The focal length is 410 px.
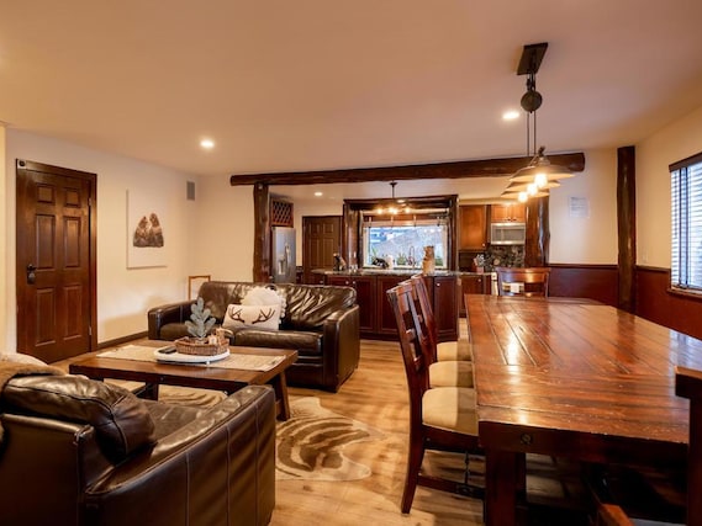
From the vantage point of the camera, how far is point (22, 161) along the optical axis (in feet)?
12.6

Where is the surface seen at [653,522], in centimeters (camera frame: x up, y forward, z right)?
(-69, 111, 79)

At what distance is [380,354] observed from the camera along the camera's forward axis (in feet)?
15.6

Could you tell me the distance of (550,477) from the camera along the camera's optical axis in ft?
7.28

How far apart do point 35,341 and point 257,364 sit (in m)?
3.04

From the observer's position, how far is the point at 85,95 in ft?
9.82

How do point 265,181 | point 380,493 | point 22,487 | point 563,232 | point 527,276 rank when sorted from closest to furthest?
1. point 22,487
2. point 380,493
3. point 527,276
4. point 563,232
5. point 265,181

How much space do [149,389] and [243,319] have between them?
44.7 inches

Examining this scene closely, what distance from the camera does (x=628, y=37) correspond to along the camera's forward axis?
2305mm

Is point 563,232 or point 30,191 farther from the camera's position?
point 563,232

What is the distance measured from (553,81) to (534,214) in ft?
8.08

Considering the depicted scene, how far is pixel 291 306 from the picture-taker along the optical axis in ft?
13.5

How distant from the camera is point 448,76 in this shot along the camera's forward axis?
109 inches

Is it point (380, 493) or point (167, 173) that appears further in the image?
point (167, 173)

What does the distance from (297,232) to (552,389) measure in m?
8.35

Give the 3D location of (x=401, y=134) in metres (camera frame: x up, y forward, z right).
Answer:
(1.29, 4.13, 0.50)

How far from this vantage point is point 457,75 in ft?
9.02

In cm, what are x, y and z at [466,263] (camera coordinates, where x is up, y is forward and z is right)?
(0, 863, 241)

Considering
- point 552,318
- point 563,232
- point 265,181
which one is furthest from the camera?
point 265,181

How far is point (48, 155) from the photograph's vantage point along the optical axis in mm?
4115

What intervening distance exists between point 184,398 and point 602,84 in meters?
3.85

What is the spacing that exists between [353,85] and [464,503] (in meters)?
2.64

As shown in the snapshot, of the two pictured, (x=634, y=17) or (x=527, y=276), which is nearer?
(x=634, y=17)
